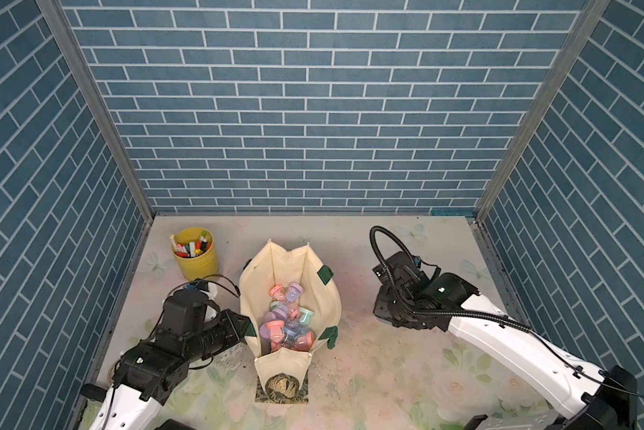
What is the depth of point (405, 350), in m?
0.92
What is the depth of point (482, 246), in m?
1.19
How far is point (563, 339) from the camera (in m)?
0.89
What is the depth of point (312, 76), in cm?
90.0
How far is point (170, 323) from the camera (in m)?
0.54
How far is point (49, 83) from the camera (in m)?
0.79
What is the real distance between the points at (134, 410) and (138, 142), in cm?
83.6
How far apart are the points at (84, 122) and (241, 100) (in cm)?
41.5
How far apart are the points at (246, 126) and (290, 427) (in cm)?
80.3
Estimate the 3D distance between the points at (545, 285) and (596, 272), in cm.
17.5
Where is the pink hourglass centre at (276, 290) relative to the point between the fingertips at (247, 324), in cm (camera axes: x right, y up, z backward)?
4.4, 4.4, -22.4
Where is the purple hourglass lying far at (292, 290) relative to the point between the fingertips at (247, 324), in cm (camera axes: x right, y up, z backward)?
9.1, 4.7, -20.3
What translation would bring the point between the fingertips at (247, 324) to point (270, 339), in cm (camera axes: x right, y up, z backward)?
4.1, -5.2, -6.8
